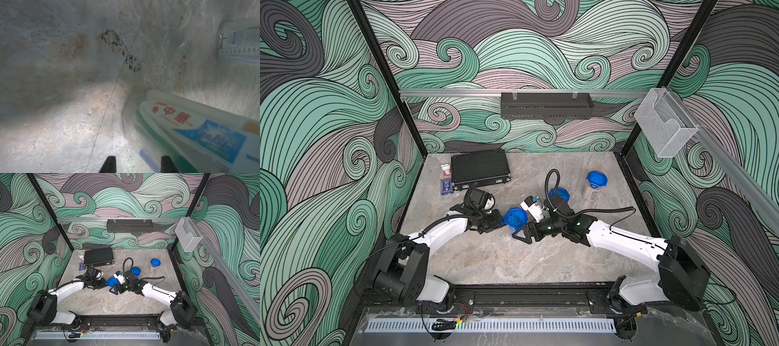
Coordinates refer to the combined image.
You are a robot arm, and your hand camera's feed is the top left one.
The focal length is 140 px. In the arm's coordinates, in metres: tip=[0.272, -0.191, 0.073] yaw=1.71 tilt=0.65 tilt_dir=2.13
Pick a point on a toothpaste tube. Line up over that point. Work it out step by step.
Toothpaste tube: at (200, 133)
Where the gripper would land: (101, 120)
Offset right in the picture ≈ 0.041 m
Offset up in the picture ≈ 0.013 m (measured in the arm's xy plane; from this camera angle, the point appears below the landing spot)
Picture right, in the arm's axes = (cos(yaw), sin(yaw)) = (cos(1.71), sin(1.71)) = (-0.139, 0.990)
Picture up, in the arm's axes = (-sin(yaw), cos(yaw)) = (-0.990, -0.139)
Move = offset right * picture right + offset up * picture up = 0.041 * (-0.139, 0.990) + 0.013 * (-0.990, -0.139) = (-0.019, 0.039) m
New position = tip + move = (0.272, -0.191) + (-0.019, 0.039) = (0.253, -0.152) m
Length of the move = sqrt((-0.019)^2 + 0.039^2) = 0.043 m
Lined up already (within 0.02 m)? 0.043 >= 0.02, so no
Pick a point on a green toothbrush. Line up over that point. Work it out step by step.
Green toothbrush: at (146, 125)
Where the gripper would land: (101, 120)
Offset right in the picture ≈ 0.028 m
Offset up in the picture ≈ 0.003 m
Picture right, in the arm's axes = (cos(yaw), sin(yaw)) = (cos(1.71), sin(1.71)) = (-0.139, 0.990)
Picture up, in the arm's axes = (-sin(yaw), cos(yaw)) = (-0.990, -0.139)
Move = offset right * picture right + offset up * picture up = 0.028 * (-0.139, 0.990) + 0.003 * (-0.990, -0.139) = (-0.007, 0.027) m
New position = tip + move = (0.272, -0.191) + (-0.007, 0.027) = (0.265, -0.164) m
Length of the move = sqrt((-0.007)^2 + 0.027^2) = 0.028 m
Lined up already (within 0.02 m)? 0.028 >= 0.02, so no
